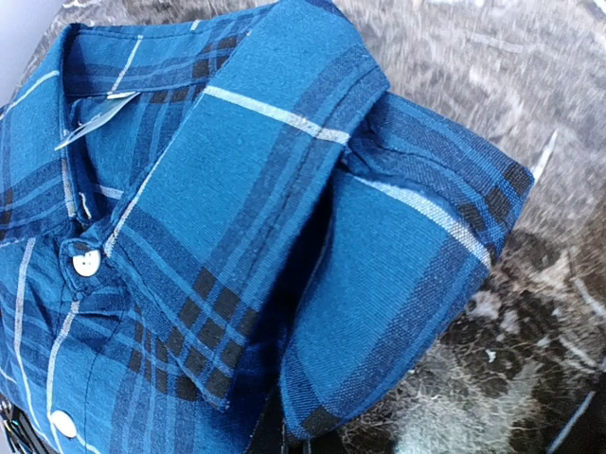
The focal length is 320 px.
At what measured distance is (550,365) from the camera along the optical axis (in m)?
0.101

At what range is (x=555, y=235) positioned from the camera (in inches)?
4.16

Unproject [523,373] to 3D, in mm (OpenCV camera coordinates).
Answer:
(98, 62, 106)

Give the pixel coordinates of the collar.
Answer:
[256, 189]

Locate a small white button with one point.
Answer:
(85,262)

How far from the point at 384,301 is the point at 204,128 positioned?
0.068 metres

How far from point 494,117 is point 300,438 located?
0.139 metres

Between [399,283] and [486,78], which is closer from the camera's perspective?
[399,283]

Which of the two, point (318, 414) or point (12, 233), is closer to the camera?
point (318, 414)

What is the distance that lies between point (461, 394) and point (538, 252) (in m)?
0.069

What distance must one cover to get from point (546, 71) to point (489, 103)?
0.129 ft

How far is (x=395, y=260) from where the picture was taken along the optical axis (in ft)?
0.214

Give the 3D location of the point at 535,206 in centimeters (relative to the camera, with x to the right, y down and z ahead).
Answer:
(10.0, -0.9, 11.0)

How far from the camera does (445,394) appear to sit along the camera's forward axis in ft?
0.382

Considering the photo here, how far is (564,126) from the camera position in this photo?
10.5cm

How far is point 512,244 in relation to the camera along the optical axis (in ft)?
0.368

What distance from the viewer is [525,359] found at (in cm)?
10.6

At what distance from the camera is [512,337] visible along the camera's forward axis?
109mm

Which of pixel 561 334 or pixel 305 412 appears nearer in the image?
pixel 305 412
